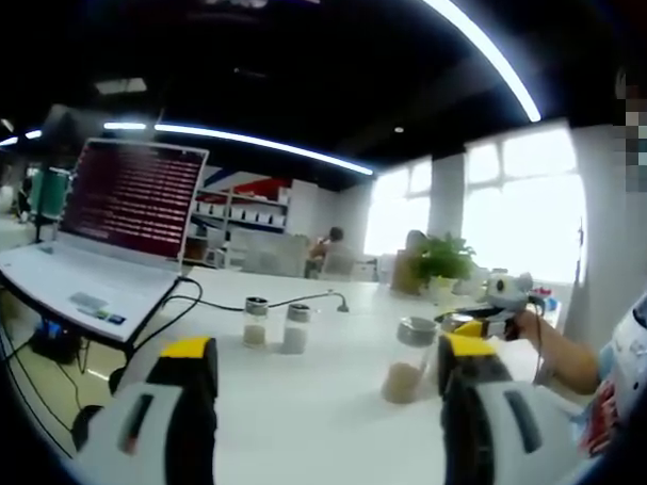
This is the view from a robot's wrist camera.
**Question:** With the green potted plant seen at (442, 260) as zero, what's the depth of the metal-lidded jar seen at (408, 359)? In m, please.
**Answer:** -0.77 meters

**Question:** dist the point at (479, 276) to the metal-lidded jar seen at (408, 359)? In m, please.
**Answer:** 1.41 meters

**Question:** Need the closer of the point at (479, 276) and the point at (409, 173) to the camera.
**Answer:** the point at (479, 276)

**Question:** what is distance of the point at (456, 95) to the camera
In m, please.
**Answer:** 1.71 meters

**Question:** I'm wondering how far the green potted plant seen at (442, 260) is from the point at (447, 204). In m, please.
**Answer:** 2.22 meters

